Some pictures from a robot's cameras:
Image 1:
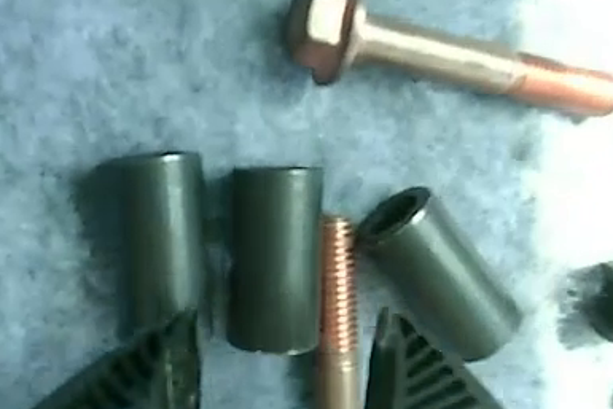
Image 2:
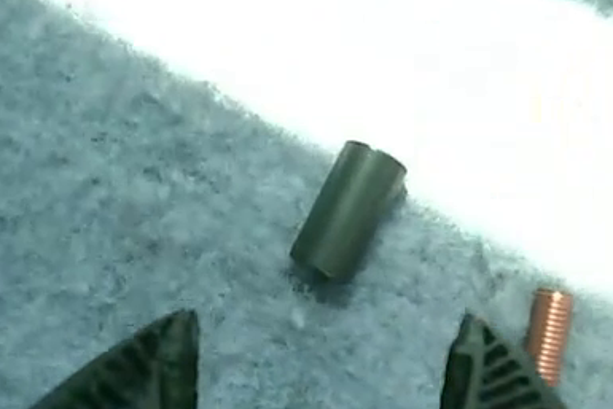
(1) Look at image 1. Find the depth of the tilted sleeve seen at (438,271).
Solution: Around 0.137 m.
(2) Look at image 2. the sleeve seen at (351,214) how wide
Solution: My estimate is 0.017 m.
